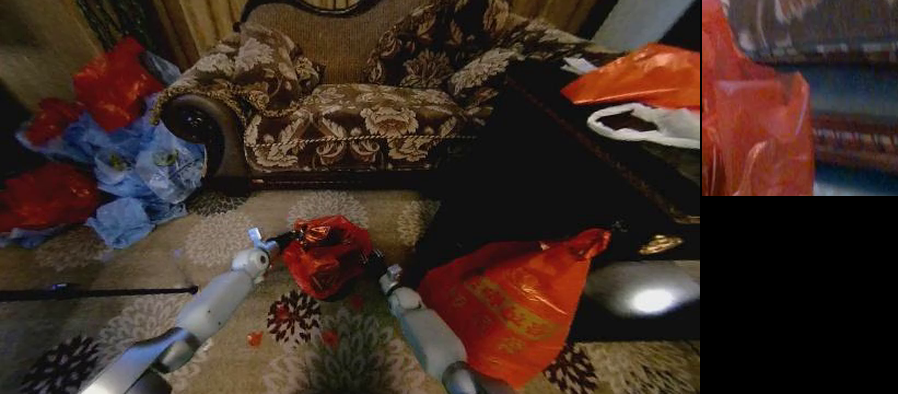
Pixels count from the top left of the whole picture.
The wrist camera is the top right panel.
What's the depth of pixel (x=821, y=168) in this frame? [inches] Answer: About 31.0 in
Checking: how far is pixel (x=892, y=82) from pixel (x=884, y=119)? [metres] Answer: About 0.059 m
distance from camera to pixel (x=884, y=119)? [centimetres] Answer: About 62.8 cm
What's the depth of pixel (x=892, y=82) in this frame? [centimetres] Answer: About 61.2 cm
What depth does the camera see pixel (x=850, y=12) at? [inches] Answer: About 20.9 in
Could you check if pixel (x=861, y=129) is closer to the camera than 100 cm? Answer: Yes
